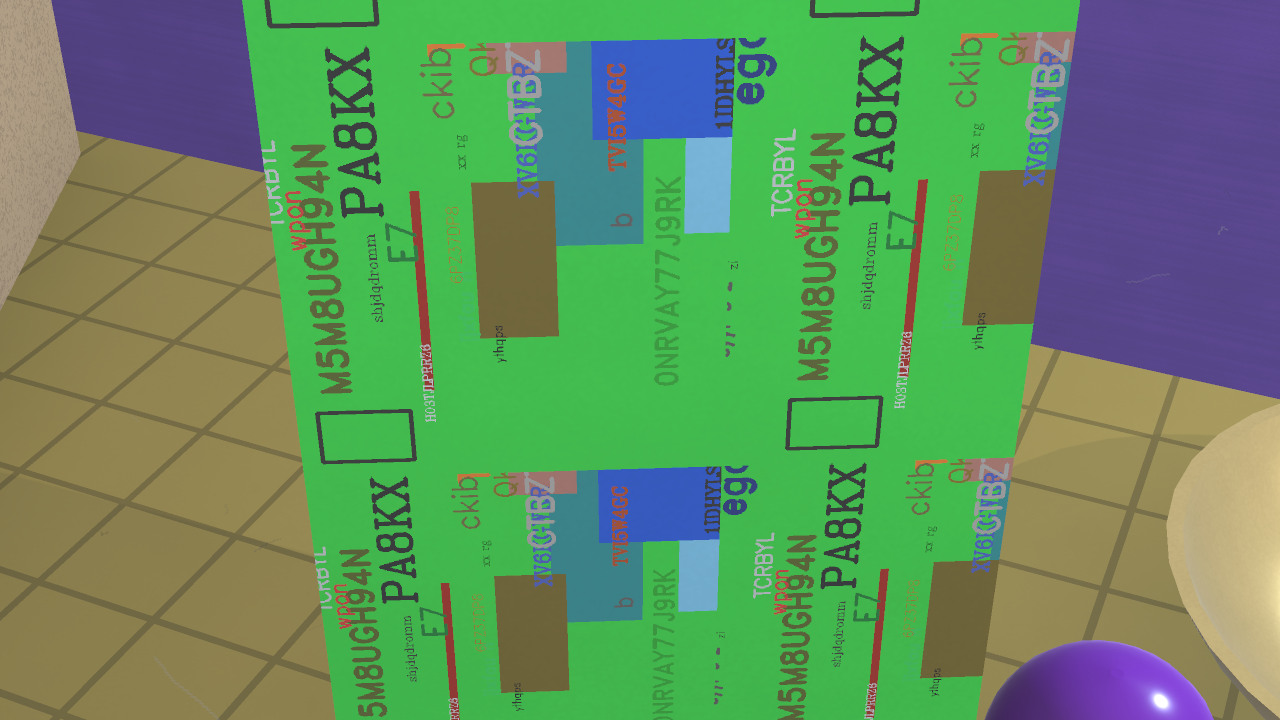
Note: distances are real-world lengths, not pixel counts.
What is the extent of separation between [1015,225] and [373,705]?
11.2 centimetres

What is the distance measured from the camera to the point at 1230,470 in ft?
1.176

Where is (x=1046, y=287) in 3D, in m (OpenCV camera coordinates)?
(0.184, -0.033, 0.810)

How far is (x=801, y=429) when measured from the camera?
9.02 inches

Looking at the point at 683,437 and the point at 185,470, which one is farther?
the point at 185,470

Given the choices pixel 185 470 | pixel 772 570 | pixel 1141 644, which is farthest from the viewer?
pixel 185 470

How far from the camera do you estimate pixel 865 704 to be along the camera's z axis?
0.257 metres

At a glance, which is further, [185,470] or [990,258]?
[185,470]

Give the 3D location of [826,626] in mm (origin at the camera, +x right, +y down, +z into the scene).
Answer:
(26, 37, 248)

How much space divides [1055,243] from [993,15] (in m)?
0.616

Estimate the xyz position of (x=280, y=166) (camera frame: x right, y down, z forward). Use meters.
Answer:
(-0.041, -0.022, 0.205)

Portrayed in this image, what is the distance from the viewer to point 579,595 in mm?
243

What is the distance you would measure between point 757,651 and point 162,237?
28.7cm

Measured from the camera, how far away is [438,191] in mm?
208

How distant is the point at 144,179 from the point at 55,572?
17.4cm

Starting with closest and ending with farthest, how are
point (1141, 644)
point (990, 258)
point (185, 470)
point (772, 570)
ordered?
point (990, 258) → point (772, 570) → point (1141, 644) → point (185, 470)

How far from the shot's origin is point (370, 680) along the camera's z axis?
9.82 inches

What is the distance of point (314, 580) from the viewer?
1.207ft

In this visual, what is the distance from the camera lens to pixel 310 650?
1.150 ft

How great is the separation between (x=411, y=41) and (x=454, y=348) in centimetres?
4.1

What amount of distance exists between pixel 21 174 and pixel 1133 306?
1.649 feet

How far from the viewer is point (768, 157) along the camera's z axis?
0.207 m
